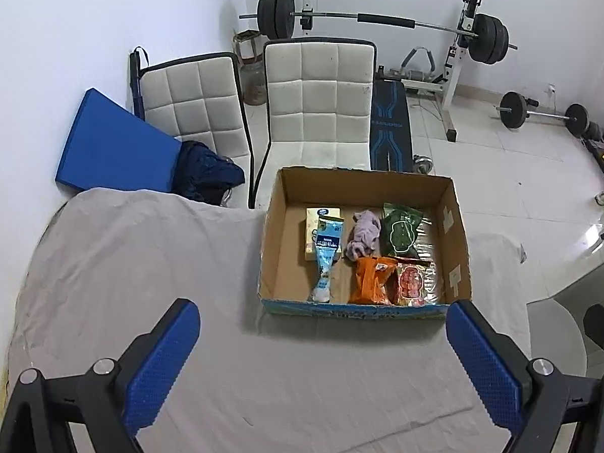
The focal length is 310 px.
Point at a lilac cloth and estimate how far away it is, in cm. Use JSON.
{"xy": [365, 233], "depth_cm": 55.0}
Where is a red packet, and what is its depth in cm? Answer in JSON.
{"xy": [411, 282], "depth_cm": 50.7}
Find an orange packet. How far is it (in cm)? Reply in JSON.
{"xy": [371, 280], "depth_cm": 49.7}
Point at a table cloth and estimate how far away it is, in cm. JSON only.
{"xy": [158, 272], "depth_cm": 55.2}
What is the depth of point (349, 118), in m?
1.119
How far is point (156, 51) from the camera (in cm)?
97.3
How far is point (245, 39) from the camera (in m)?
1.705
